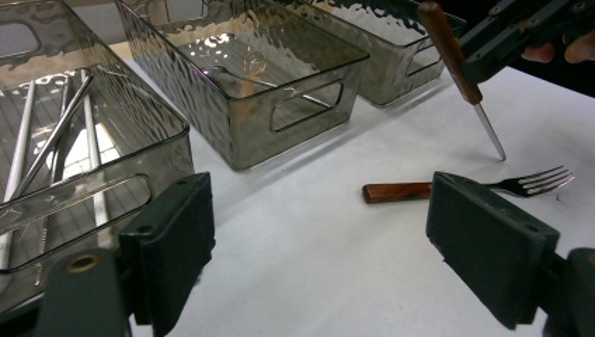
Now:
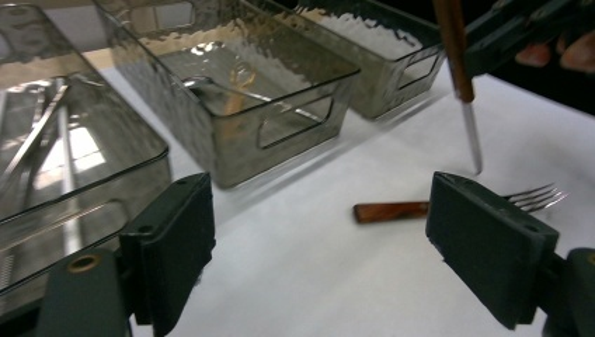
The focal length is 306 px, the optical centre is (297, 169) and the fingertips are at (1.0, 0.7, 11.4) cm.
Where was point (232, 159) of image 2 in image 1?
[246, 141]
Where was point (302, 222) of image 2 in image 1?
[313, 202]
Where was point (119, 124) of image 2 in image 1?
[139, 109]
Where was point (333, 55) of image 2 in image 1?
[342, 42]
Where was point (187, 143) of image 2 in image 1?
[203, 129]
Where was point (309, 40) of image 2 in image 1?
[319, 28]
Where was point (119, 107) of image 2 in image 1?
[139, 94]
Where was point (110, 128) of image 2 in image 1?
[130, 113]
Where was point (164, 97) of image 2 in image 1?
[181, 84]
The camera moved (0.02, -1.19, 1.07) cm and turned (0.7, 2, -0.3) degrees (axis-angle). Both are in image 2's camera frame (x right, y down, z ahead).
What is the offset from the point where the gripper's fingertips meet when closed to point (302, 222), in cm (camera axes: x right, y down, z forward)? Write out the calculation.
Same point in image 1: (313, 202)
Lens distortion: small
Corrected for the turn = (313, 202) rotated by (-0.7, -2, 0.3) degrees = (302, 206)
Disparity in y = 206 − 222 = -16 px
Pixels from centre = 206 − 169 = 37 px
Depth = (focal length × move down − pixels from centre × move ahead) / disparity = (306 × (-1.19) − 37 × 1.07) / (-16) = (-364.14 − 39.59) / (-16) = -403.73 / (-16) = 25.2 cm
Right of the camera = (x − centre x) × depth / focal length = (302 − 297) × 25.2 / 306 = 0.4 cm
Down from the camera = (y − centre y) × depth / focal length = (222 − 169) × 25.2 / 306 = 4.4 cm
Offset = (right, down, depth) − fingertips = (0.4, 4.4, 25.2) − (1.0, 0.7, 11.4) = (-0.6, 3.7, 13.8) cm
Would the fingertips close on that exact spot? no
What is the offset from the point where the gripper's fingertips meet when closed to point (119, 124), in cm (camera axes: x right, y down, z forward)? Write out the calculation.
Same point in image 1: (139, 109)
Lens distortion: small
Corrected for the turn = (139, 109) rotated by (-0.7, -2, 0.3) degrees = (126, 111)
Disparity in y = 111 − 124 = -13 px
Pixels from centre = 111 − 169 = -58 px
Depth = (focal length × move down − pixels from centre × move ahead) / disparity = (306 × (-1.19) − (-58) × 1.07) / (-13) = (-364.14 − (-62.06)) / (-13) = -302.08 / (-13) = 23.2 cm
Right of the camera = (x − centre x) × depth / focal length = (119 − 297) × 23.2 / 306 = -13.5 cm
Down from the camera = (y − centre y) × depth / focal length = (124 − 169) × 23.2 / 306 = -3.4 cm
Offset = (right, down, depth) − fingertips = (-13.5, -3.4, 23.2) − (1.0, 0.7, 11.4) = (-14.5, -4.1, 11.8) cm
Would the fingertips close on that exact spot? no
